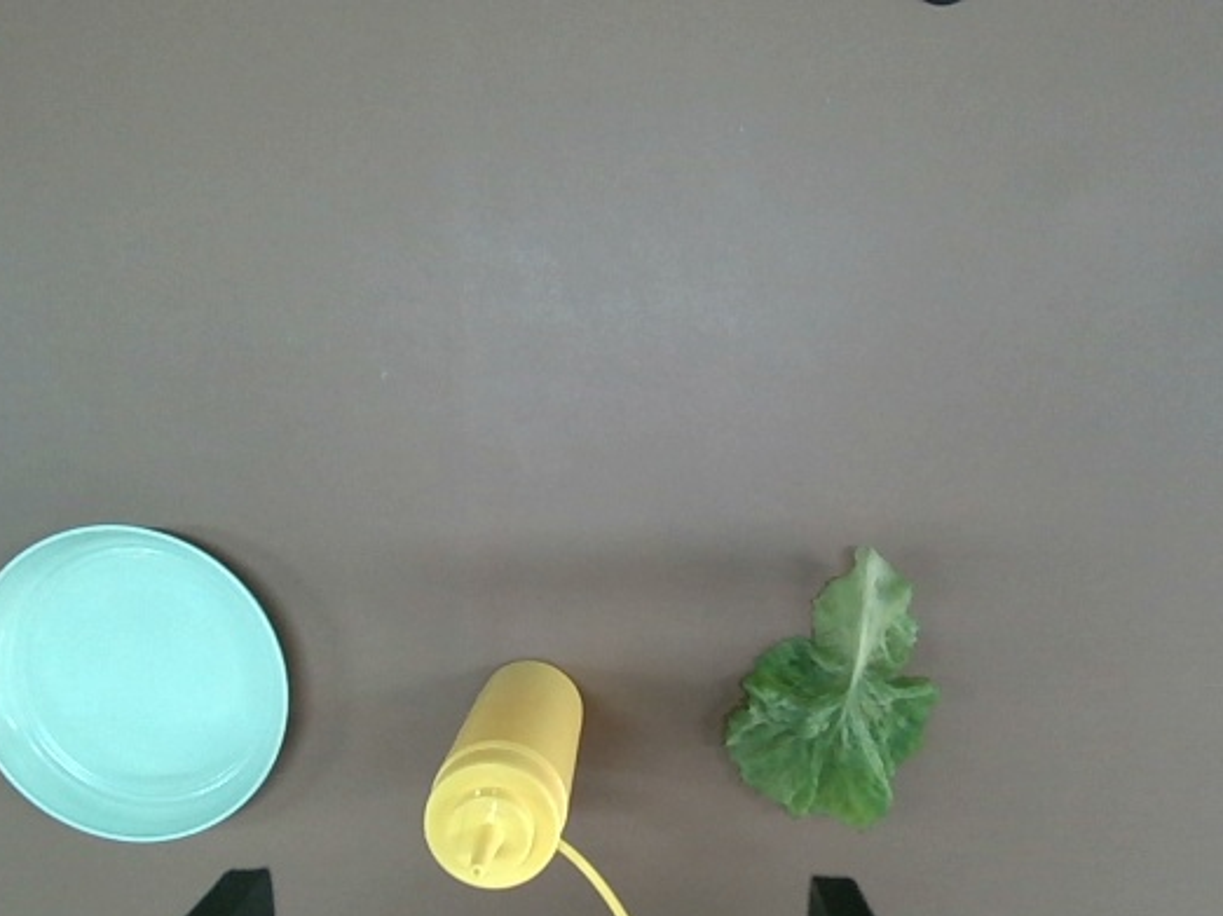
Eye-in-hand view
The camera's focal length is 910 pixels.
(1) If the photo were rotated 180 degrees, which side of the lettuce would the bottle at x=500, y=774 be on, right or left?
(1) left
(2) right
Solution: (2)
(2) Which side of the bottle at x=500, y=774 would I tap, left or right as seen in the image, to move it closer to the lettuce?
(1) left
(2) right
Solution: (1)
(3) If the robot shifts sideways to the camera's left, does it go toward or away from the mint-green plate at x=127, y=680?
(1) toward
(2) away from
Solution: (1)
